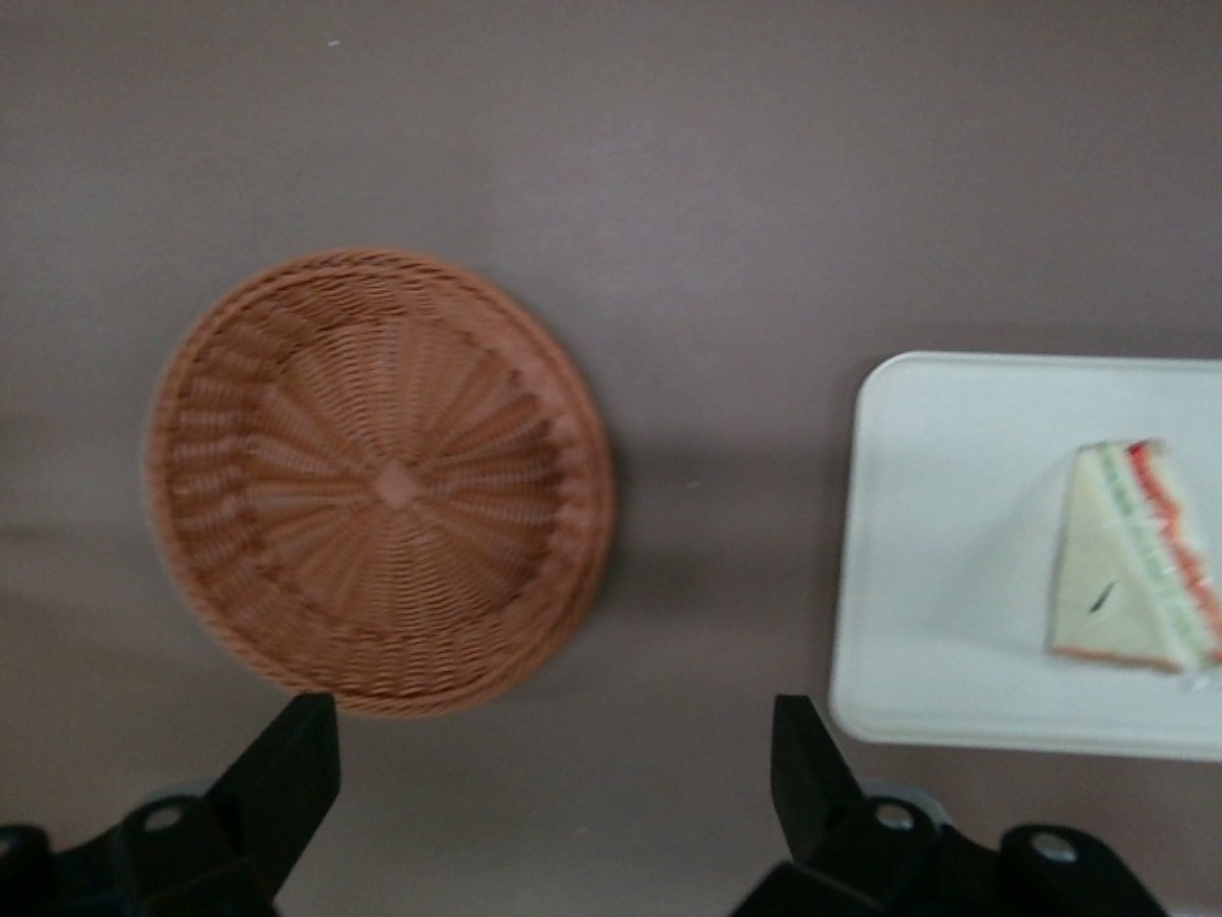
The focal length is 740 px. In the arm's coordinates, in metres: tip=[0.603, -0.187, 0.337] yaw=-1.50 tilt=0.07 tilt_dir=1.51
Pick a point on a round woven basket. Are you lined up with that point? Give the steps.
Round woven basket: at (384, 480)
Spot straight below the gripper: (631, 469)
Error right in the image ~ -0.164 m
Error up in the image ~ -0.005 m
Image right, in the arm's axes = (cos(yaw), sin(yaw)) = (cos(-1.50), sin(-1.50)) = (0.071, -0.997)
Image up, in the arm's axes = (-sin(yaw), cos(yaw)) = (0.997, 0.071)
Move = error right * image right + error up * image up = -0.164 * (0.071, -0.997) + (-0.005) * (0.997, 0.071) = (-0.017, 0.163) m
Goal = tip + move = (0.603, -0.187) + (-0.017, 0.163) = (0.586, -0.024) m
Length of the move = sqrt((-0.017)**2 + 0.163**2) = 0.164 m
Lined up (within 0.02 m)? 0.164 >= 0.02, so no
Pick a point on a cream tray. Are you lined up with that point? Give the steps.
Cream tray: at (955, 575)
Spot straight below the gripper: (631, 469)
Error right in the image ~ 0.214 m
Error up in the image ~ -0.071 m
Image right, in the arm's axes = (cos(yaw), sin(yaw)) = (cos(-1.50), sin(-1.50)) = (0.071, -0.997)
Image up, in the arm's axes = (-sin(yaw), cos(yaw)) = (0.997, 0.071)
Move = error right * image right + error up * image up = 0.214 * (0.071, -0.997) + (-0.071) * (0.997, 0.071) = (-0.056, -0.218) m
Goal = tip + move = (0.603, -0.187) + (-0.056, -0.218) = (0.547, -0.405) m
Length of the move = sqrt((-0.056)**2 + (-0.218)**2) = 0.225 m
Lined up (within 0.02 m)? 0.225 >= 0.02, so no
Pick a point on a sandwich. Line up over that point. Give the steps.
Sandwich: at (1131, 558)
Spot straight below the gripper: (631, 469)
Error right in the image ~ 0.305 m
Error up in the image ~ -0.050 m
Image right, in the arm's axes = (cos(yaw), sin(yaw)) = (cos(-1.50), sin(-1.50)) = (0.071, -0.997)
Image up, in the arm's axes = (-sin(yaw), cos(yaw)) = (0.997, 0.071)
Move = error right * image right + error up * image up = 0.305 * (0.071, -0.997) + (-0.050) * (0.997, 0.071) = (-0.028, -0.308) m
Goal = tip + move = (0.603, -0.187) + (-0.028, -0.308) = (0.575, -0.495) m
Length of the move = sqrt((-0.028)**2 + (-0.308)**2) = 0.309 m
Already lined up (within 0.02 m)? 0.309 >= 0.02, so no
